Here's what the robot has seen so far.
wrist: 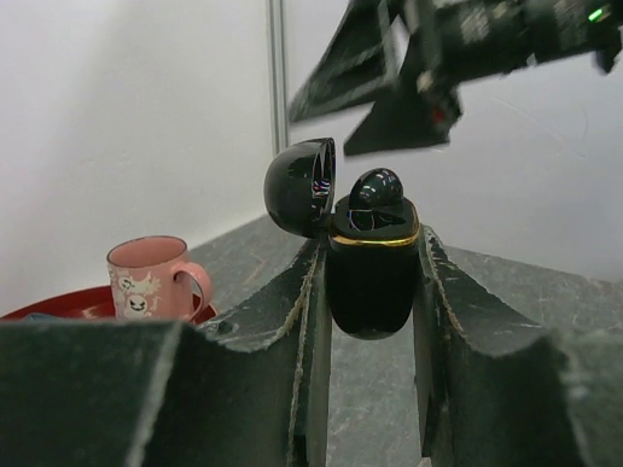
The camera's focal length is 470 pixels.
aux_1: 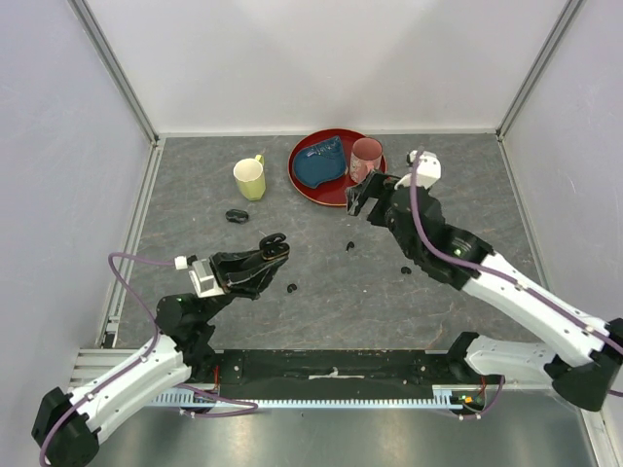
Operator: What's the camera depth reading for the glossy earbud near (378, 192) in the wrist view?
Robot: 5.2 inches
